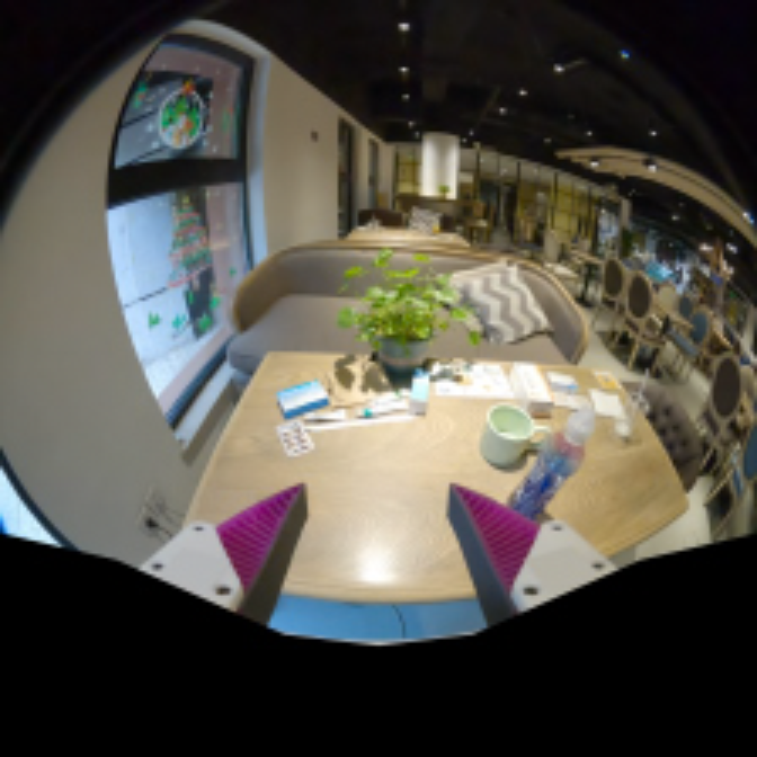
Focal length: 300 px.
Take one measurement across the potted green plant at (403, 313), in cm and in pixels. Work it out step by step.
True size ≈ 27.6 cm
Edges: (379, 252), (421, 358)
Size in the image = sqrt((421 - 379)^2 + (358 - 252)^2) = 114 px
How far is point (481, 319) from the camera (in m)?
1.43
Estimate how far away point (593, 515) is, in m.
0.41
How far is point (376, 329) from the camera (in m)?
0.68
